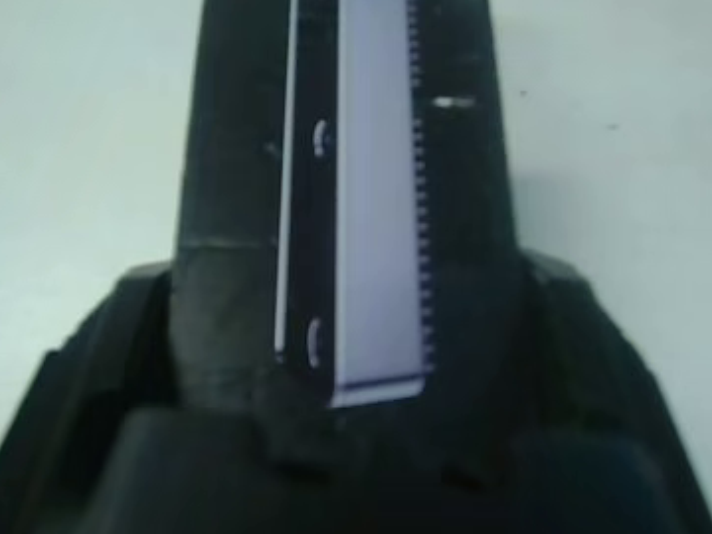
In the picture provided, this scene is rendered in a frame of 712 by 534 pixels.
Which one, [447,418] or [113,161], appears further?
[113,161]

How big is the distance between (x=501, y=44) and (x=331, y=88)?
133 millimetres

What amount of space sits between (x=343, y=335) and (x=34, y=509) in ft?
0.150

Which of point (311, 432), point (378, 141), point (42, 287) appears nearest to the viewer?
point (311, 432)

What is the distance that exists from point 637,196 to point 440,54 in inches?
4.44

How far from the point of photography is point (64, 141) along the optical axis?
0.690 ft

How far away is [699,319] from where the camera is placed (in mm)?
178

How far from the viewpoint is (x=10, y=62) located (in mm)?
224

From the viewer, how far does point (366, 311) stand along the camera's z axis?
90 mm

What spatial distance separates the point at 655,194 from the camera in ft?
0.636

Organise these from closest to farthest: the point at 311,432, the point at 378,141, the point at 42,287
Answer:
the point at 311,432 → the point at 378,141 → the point at 42,287

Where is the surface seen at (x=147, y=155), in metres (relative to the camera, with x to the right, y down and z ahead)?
(-0.073, -0.039, 0.207)

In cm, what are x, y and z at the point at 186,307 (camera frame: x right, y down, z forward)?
(-2.6, 0.6, 9.0)

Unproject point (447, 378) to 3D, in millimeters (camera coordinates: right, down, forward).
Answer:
(14, 17, 86)

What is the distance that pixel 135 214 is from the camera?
0.199 m

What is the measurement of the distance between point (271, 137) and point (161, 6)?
161 millimetres

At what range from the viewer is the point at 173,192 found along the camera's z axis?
0.201 meters

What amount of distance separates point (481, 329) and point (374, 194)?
0.093ft

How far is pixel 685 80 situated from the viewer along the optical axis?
0.685 feet

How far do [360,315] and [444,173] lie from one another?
0.030m

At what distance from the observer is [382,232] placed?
0.096 meters

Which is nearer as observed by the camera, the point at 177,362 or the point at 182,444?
the point at 182,444

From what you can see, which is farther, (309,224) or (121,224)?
(121,224)
